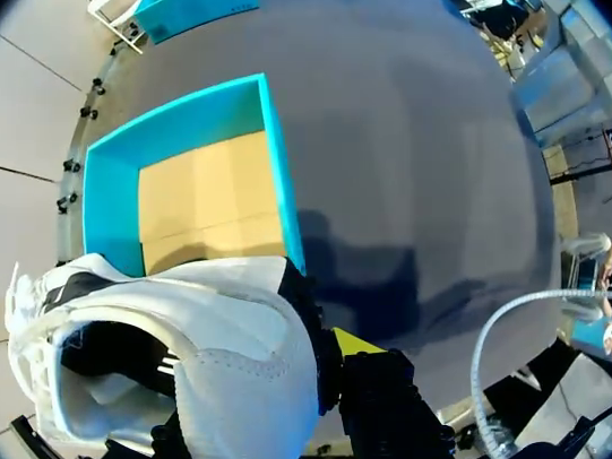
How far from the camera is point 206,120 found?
0.30 metres

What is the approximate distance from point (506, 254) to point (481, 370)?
0.808 ft

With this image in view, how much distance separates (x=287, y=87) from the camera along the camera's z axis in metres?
0.38

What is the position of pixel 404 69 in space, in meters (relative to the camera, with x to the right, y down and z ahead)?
(0.202, -0.332, 0.382)

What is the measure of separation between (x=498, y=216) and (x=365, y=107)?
1.077 ft

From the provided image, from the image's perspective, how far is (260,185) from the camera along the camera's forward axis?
1.202 ft

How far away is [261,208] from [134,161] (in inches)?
10.26

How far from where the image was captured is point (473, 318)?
1.130 ft

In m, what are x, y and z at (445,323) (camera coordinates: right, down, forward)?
(0.246, 0.164, 0.346)

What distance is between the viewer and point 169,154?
0.36 meters

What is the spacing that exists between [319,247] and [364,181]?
0.13 m

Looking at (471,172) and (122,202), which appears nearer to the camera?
(122,202)

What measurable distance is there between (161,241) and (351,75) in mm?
462

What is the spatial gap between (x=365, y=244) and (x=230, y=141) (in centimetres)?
28.0

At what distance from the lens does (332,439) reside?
33.5 cm

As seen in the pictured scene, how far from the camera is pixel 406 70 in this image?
382 mm

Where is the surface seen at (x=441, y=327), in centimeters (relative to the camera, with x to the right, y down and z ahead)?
(23.9, 16.9, 34.6)

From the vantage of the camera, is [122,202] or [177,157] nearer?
[122,202]

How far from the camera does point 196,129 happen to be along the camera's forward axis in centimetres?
31.1

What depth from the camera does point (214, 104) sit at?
26.5 cm
